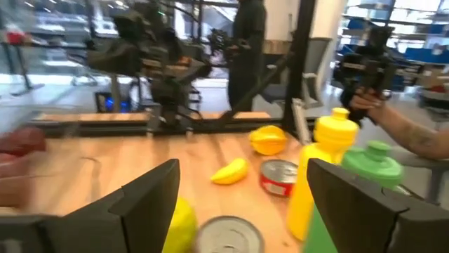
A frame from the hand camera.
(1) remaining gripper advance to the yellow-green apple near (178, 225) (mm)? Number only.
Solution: 119
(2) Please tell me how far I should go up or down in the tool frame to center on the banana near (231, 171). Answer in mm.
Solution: down by 176
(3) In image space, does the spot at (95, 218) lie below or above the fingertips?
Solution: below
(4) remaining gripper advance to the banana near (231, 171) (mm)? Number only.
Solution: 296
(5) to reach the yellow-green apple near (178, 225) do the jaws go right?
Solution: no
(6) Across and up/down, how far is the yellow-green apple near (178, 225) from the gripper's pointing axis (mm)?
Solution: left by 68, down by 146
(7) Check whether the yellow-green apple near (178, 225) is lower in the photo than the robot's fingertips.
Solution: yes
